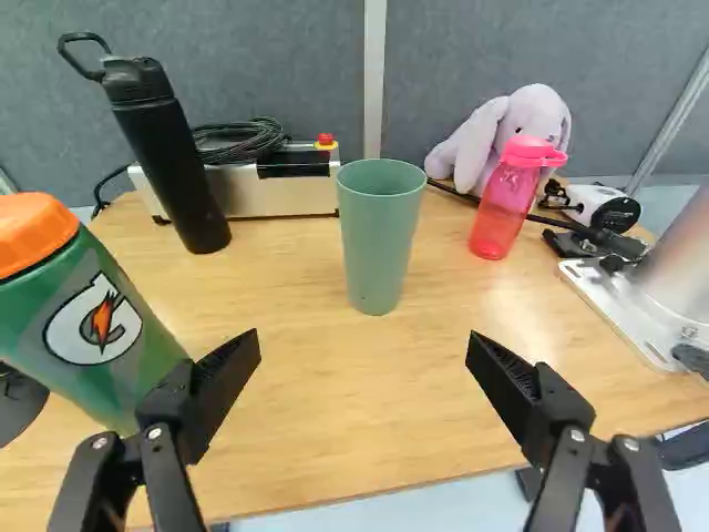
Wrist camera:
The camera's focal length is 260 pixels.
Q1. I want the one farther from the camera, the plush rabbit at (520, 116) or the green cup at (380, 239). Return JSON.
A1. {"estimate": "plush rabbit"}

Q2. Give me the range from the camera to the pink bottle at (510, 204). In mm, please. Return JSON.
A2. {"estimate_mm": 367}

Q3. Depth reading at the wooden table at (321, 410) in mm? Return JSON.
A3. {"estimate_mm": 257}

